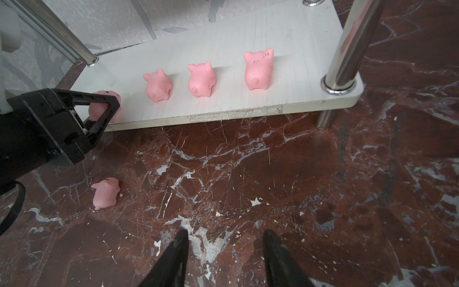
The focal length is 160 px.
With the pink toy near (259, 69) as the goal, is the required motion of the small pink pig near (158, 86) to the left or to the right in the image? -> Right.
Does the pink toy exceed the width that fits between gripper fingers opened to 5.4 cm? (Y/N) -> N.
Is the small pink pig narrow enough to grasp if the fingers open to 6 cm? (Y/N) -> Y.
